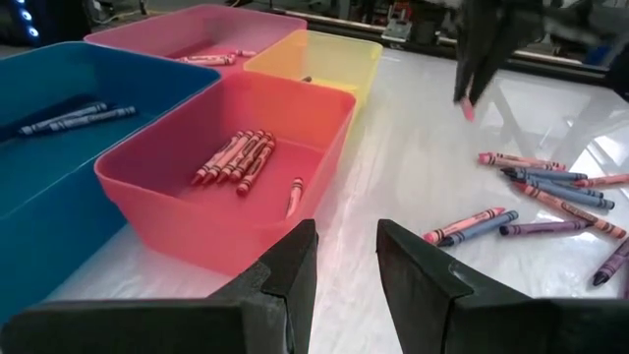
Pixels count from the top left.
aligned with the pink crayon at (437, 234) within 2 inches?
No
I want to know how far the pink tray at (214, 227) is from the camera.
6.8 inches
how far is the hand from the purple crayon at (544, 227) at the finger tips
9.7 inches
how far till the fingertips are even with the pink crayon at (437, 234)
4.9 inches
Give the lateral move that would center the gripper on the pink tray at (214, 227).
2.6 inches left
